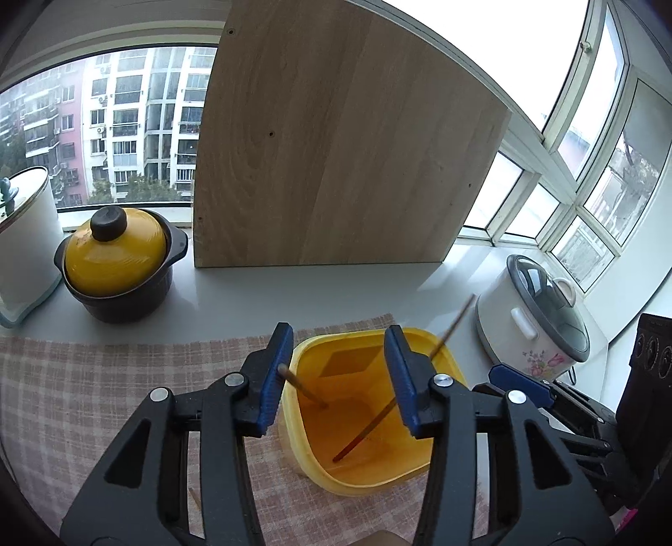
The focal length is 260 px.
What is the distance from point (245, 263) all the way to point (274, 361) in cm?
32.4

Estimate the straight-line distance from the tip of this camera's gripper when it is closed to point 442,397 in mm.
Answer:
70

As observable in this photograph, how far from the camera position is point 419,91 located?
1.017 ft

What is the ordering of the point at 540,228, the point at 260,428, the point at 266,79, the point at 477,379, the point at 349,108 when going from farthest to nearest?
the point at 540,228, the point at 477,379, the point at 349,108, the point at 266,79, the point at 260,428

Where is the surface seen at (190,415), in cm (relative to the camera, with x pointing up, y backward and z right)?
(-4.8, -6.3, -4.7)

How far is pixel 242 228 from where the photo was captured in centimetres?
34.9

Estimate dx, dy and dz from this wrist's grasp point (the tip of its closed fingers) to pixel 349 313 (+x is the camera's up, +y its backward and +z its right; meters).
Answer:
(-0.040, -0.264, 0.019)

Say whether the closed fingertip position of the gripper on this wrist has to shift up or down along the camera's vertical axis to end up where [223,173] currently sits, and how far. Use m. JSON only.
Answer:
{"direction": "up", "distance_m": 0.150}

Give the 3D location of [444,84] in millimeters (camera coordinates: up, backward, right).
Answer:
(287, -313, 170)

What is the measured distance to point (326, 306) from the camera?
15.39 inches

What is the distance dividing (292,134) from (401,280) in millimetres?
339

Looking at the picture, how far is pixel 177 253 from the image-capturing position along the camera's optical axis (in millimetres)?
263

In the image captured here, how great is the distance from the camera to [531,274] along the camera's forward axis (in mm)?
427

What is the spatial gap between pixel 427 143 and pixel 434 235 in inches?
8.58

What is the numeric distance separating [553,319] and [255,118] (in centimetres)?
57.2

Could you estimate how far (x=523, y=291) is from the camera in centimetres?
34.3

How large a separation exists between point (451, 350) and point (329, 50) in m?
0.49

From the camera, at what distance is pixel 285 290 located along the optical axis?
38.6cm

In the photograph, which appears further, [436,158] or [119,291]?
[436,158]

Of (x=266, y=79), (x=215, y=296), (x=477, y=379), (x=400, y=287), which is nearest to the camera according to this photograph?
(x=266, y=79)

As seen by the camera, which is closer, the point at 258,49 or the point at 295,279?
the point at 258,49

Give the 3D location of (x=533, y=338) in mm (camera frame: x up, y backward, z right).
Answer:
(-115, -307, 306)

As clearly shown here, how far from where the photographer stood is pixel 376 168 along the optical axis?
1.231 feet

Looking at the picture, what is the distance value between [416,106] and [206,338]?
436mm

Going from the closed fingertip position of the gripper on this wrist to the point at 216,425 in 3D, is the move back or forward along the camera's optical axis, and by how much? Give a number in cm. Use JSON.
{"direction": "back", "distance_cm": 7.5}

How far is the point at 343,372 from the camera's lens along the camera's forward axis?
9.12 inches

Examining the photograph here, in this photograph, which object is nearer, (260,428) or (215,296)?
(260,428)
